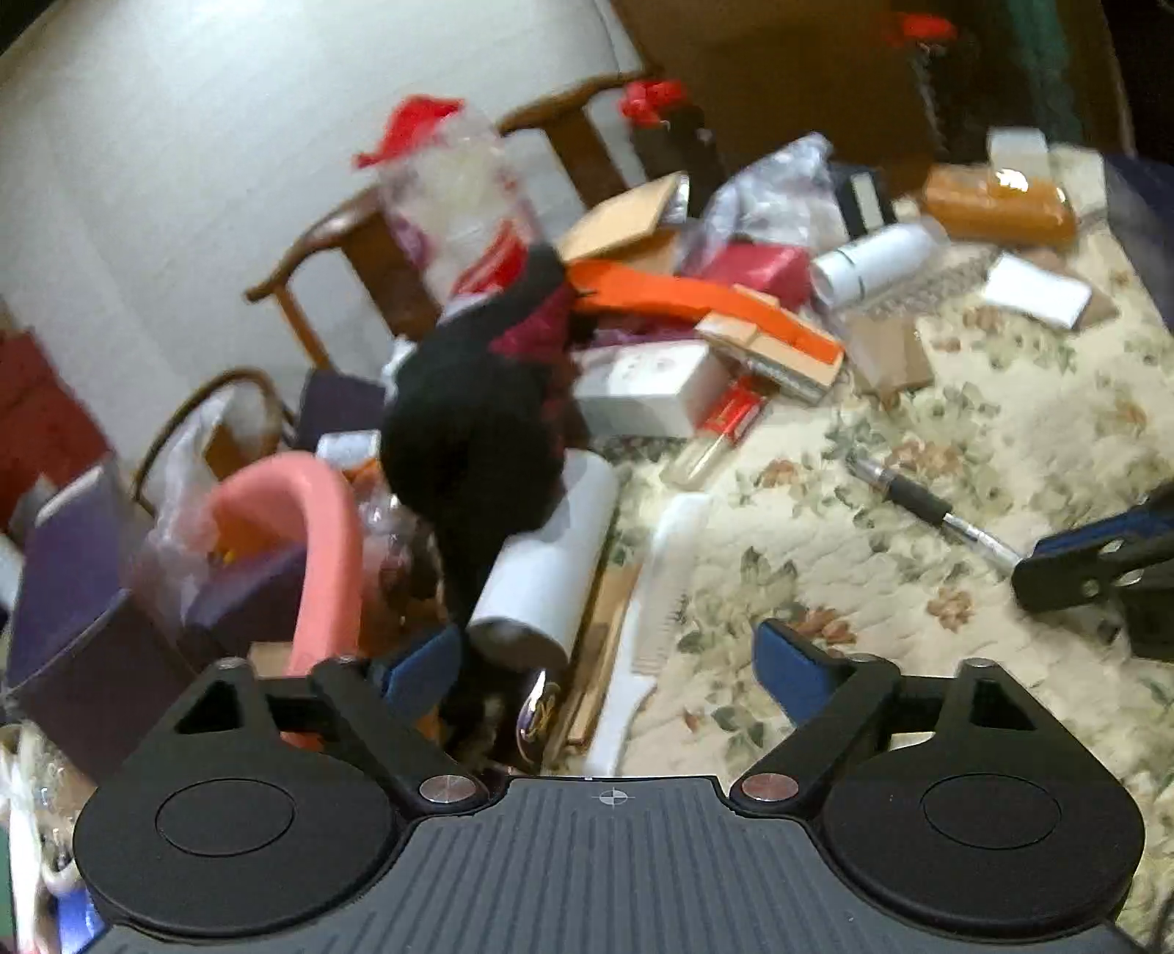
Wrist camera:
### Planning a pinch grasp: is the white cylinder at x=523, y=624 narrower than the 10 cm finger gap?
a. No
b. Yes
b

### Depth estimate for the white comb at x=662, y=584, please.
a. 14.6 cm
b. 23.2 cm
b

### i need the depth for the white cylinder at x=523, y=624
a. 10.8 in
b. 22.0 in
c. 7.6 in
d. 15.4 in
c

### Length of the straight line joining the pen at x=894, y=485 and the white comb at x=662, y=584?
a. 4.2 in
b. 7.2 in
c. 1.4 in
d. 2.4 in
a

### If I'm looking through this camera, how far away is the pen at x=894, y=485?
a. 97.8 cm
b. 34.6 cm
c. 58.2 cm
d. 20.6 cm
d

